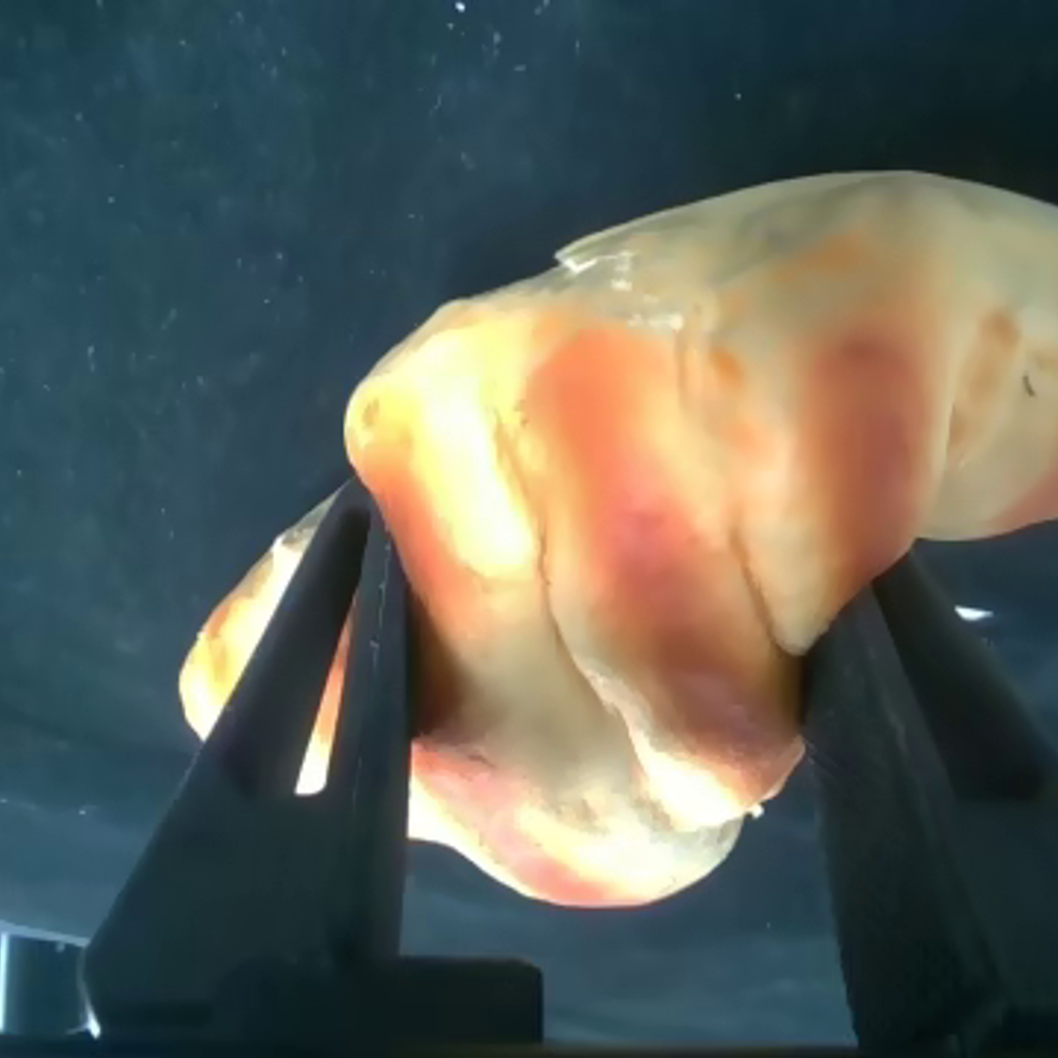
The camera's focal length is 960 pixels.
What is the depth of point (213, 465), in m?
0.135
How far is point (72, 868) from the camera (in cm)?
23.1
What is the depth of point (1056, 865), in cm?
8.1
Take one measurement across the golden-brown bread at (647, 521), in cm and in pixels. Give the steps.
True span ≈ 8.9 cm
Edges: (423, 727), (1007, 193)
Apparent span = √((1007 - 423)² + (727 - 193)²) = 791 px
